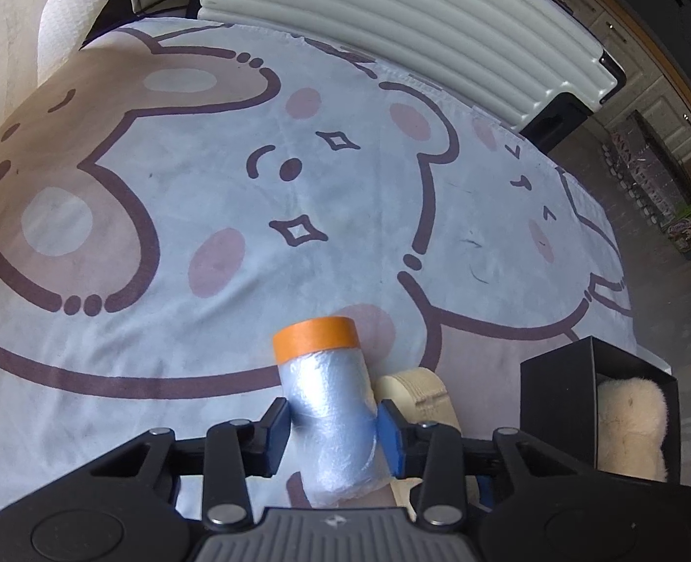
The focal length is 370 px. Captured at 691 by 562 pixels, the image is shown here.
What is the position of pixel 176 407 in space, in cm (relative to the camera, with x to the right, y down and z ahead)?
(-8.8, 6.4, 16.7)

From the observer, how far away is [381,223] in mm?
267

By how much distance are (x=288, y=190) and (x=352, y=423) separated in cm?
17.1

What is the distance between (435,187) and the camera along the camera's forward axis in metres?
0.308

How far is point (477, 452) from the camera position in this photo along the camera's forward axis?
0.292 ft

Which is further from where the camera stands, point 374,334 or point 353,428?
point 374,334

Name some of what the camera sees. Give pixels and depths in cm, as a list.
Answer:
- black open box [556,396]: 21.3 cm
- cream plush toy [630,421]: 20.7 cm
- ribbed white suitcase [409,28]: 32.8 cm

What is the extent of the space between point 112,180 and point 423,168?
25.3cm

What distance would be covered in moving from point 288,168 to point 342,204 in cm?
4.9

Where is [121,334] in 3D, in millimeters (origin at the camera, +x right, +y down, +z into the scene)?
(-122, 26, 172)

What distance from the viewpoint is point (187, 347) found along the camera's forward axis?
183 millimetres

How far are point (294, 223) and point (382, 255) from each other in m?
0.065

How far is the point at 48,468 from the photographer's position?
0.126 m

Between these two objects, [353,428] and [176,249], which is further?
[176,249]

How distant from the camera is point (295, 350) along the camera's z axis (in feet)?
0.486

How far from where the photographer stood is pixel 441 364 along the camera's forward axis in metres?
0.233

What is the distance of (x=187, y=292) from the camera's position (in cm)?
19.5

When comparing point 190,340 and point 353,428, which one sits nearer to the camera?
point 353,428
